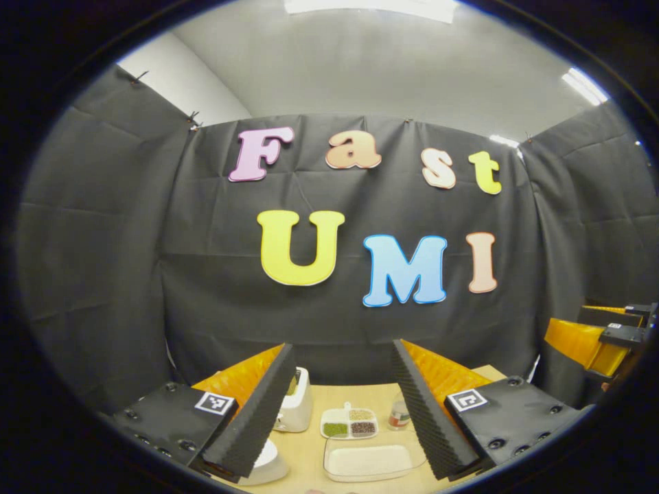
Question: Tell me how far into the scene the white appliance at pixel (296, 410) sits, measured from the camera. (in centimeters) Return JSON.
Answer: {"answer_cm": 39.0}

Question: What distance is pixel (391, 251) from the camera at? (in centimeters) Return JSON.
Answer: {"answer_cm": 72.2}

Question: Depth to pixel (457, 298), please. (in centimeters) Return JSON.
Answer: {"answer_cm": 69.8}

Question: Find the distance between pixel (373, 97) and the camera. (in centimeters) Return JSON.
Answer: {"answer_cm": 168.5}

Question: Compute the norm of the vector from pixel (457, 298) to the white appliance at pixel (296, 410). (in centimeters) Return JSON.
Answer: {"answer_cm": 68.4}

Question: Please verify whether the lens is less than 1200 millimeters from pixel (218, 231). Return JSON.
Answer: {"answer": true}

